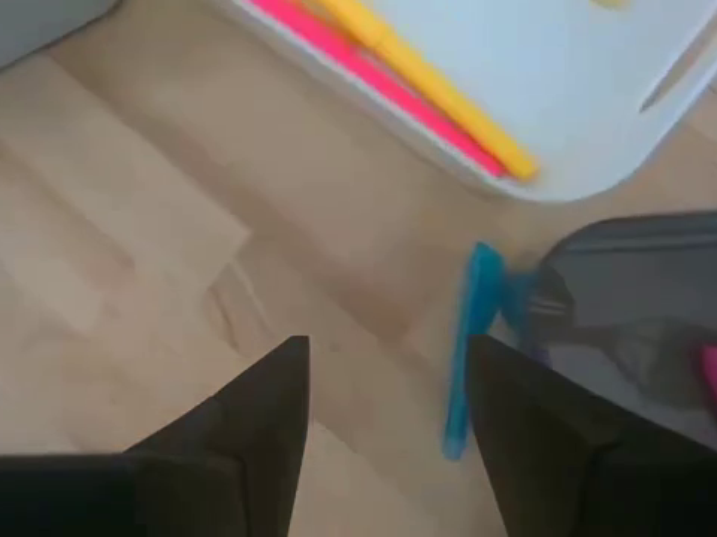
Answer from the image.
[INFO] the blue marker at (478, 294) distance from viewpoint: 19.2 cm
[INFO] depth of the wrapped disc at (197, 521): not in the image
